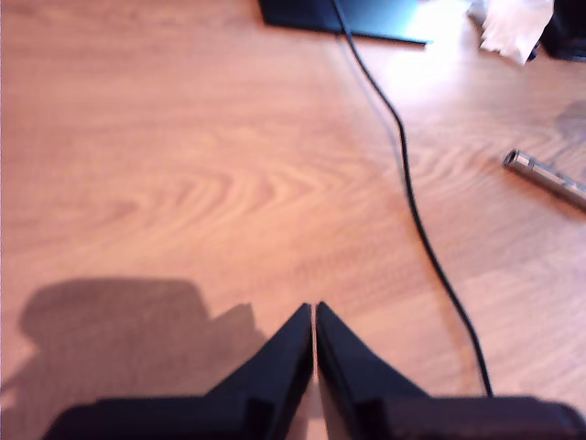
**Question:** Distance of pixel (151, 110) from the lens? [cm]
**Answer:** About 28.6 centimeters.

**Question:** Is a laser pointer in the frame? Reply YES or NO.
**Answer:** YES.

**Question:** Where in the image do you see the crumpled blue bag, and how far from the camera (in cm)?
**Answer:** I can't tell, because I don't see any crumpled blue bag.

